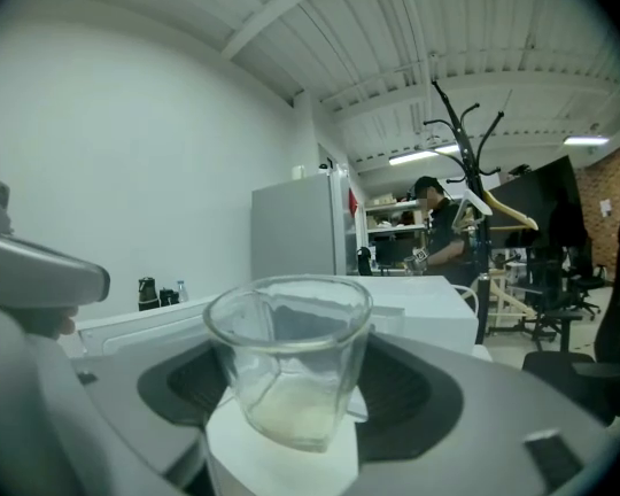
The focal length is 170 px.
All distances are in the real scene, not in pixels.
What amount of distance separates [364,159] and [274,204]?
3254 millimetres

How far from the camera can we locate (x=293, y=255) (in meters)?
0.876

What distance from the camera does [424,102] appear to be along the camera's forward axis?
1.715m

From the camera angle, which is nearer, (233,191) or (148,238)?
(148,238)

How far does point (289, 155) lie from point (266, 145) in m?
0.295

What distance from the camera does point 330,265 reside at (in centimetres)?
80.1

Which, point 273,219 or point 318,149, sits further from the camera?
point 318,149

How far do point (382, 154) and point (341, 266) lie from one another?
135.37 inches

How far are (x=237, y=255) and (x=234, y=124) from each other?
917 millimetres

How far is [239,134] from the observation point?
1.026m

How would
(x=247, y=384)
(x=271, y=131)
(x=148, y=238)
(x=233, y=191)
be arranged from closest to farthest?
1. (x=247, y=384)
2. (x=148, y=238)
3. (x=233, y=191)
4. (x=271, y=131)

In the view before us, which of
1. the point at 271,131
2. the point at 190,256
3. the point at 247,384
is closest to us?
the point at 247,384

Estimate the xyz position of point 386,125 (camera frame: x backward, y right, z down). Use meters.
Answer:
(-2.296, 1.231, -1.906)

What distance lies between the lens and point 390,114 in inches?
79.60

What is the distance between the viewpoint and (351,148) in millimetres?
2958

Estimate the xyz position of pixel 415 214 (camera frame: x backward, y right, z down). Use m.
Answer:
(-3.165, 2.090, -0.661)

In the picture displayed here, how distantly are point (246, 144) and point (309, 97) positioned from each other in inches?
43.35

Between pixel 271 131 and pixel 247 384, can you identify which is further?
pixel 271 131

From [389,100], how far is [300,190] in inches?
78.01

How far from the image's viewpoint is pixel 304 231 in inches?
33.44

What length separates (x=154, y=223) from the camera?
605 millimetres

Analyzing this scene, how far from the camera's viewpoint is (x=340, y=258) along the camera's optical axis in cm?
77.3

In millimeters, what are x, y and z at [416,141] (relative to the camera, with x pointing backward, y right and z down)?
(-2695, 2014, -1959)
